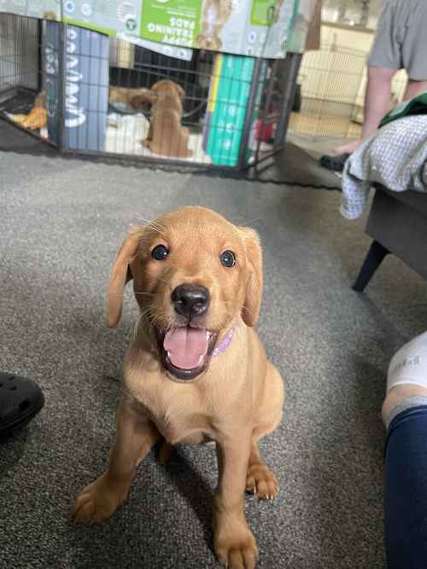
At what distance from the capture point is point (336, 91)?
6.57m

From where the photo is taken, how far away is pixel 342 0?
7.29 m

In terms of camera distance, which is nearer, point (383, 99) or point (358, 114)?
point (383, 99)

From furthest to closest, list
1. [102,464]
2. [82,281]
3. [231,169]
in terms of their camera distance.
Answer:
[231,169] > [82,281] > [102,464]

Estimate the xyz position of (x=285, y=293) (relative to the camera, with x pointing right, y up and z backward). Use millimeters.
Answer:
(302, -36, -2020)

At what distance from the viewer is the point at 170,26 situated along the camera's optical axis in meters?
3.07

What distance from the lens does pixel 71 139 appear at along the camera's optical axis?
340 centimetres

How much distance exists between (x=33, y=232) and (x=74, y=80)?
5.23 ft

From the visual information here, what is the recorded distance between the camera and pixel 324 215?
3.09 m

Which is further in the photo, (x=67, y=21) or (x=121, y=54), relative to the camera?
(x=121, y=54)

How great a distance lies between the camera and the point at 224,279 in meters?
0.85

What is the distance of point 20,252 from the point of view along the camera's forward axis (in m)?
1.94

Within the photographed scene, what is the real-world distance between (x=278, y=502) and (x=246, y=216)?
1933 mm

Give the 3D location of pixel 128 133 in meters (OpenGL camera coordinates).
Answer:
(-0.68, 1.21, -3.85)

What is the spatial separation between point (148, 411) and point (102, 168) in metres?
2.60

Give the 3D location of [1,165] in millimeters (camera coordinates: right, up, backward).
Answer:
(-1267, 709, -2877)

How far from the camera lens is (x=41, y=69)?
12.6 ft

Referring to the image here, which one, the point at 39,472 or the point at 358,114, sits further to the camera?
the point at 358,114

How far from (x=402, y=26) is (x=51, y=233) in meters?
2.57

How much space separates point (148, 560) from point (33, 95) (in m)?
4.28

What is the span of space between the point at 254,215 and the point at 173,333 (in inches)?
82.1

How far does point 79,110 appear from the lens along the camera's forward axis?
3334 millimetres

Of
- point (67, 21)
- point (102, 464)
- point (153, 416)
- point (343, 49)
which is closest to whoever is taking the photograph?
point (153, 416)
